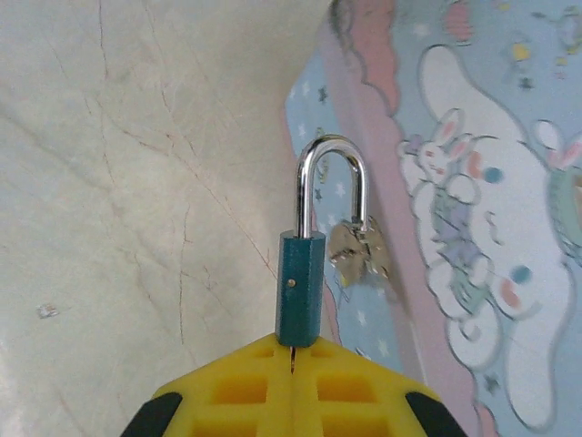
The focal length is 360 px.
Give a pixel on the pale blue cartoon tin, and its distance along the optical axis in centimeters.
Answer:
[473,182], 11.9 centimeters

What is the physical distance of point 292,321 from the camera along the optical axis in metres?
0.082

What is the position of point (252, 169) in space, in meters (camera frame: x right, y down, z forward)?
(-0.017, -0.025, 0.177)

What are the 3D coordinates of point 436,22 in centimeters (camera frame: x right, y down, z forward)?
(5.2, -6.9, 12.4)

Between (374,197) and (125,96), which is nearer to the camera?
(374,197)

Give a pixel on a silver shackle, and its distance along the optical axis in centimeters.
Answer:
[333, 173], 14.7 centimeters

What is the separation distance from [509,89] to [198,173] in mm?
132

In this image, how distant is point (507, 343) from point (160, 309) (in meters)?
0.133

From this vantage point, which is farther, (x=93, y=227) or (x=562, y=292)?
(x=93, y=227)

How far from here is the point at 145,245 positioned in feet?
0.519

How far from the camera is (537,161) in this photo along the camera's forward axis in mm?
128

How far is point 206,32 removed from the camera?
181 millimetres

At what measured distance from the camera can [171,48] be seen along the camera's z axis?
17.4cm

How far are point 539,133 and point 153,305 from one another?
16.8 cm

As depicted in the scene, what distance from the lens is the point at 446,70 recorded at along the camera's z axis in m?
0.122

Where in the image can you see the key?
(349, 253)

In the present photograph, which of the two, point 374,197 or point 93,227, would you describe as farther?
point 93,227

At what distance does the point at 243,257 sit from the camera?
169 mm

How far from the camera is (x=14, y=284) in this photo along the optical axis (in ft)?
0.466

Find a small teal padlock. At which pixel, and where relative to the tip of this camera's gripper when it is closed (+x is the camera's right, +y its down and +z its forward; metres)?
(300, 287), offset (0.002, -0.020, -0.012)

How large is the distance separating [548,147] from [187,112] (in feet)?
0.500
